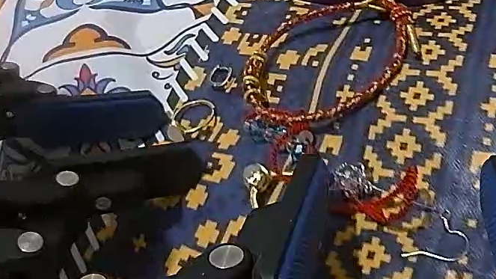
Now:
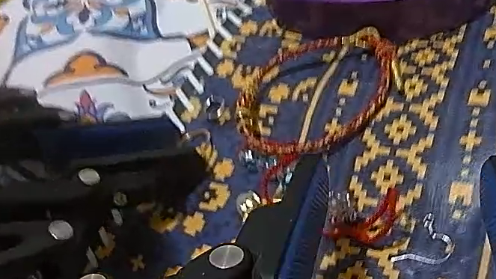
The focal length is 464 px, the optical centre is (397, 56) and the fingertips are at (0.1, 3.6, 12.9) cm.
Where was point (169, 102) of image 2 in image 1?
[172, 73]
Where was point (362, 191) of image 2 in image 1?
[377, 161]
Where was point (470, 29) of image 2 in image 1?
out of view
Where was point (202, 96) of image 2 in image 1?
[207, 64]
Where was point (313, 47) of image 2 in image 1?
[323, 12]
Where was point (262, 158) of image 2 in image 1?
[270, 127]
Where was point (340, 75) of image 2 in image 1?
[352, 40]
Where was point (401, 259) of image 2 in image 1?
[420, 236]
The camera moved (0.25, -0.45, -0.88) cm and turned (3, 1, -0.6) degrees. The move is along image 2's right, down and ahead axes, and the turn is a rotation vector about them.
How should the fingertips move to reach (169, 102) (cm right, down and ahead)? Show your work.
Same point in image 1: (172, 73)
Lens distortion: too large to triangulate
Depth by eye ≈ 18.8 cm
Right of the camera ≈ -10.2 cm
Down from the camera ≈ 2.1 cm
From the fingertips = (right, down, depth) − fingertips = (-10.2, 2.1, 18.8) − (0.1, 3.6, 12.9) = (-10.3, -1.5, 5.9) cm
Between the fingers? no
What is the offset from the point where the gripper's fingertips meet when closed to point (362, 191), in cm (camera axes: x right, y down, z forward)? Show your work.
Same point in image 1: (377, 161)
Lens distortion: small
With the camera's turn undone = (377, 161) rotated by (-3, -1, 0.6) degrees = (367, 187)
Parallax in x = 367 − 362 = 5 px, too small to triangulate
Depth by eye ≈ 14.6 cm
Right of the camera ≈ -1.1 cm
Down from the camera ≈ 4.4 cm
From the fingertips = (right, down, depth) − fingertips = (-1.1, 4.4, 14.6) − (0.1, 3.6, 12.9) = (-1.2, 0.8, 1.7) cm
Between the fingers? maybe
